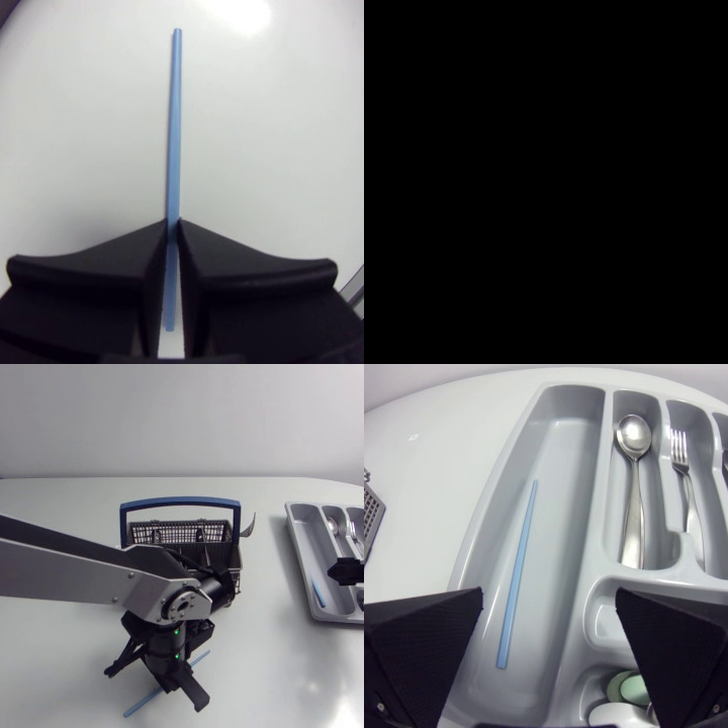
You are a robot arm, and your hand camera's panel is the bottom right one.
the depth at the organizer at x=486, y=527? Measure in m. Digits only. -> 0.164
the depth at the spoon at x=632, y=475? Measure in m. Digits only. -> 0.213
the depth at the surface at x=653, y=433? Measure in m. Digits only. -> 0.223
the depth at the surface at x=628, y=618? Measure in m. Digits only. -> 0.096
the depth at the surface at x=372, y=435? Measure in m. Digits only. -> 0.384
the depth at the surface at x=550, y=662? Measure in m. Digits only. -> 0.150
